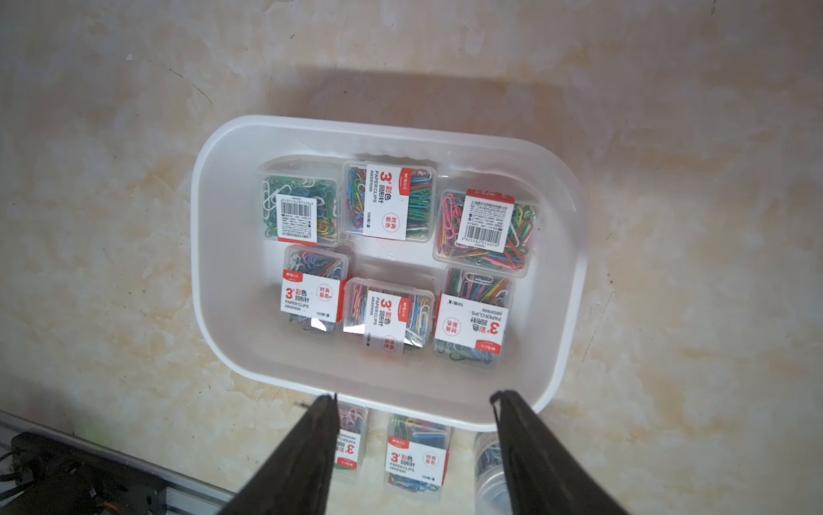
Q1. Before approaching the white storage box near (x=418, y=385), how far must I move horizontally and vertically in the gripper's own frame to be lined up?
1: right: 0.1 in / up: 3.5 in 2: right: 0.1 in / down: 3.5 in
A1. 2

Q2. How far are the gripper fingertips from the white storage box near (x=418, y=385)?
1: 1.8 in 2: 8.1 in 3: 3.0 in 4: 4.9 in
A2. 4

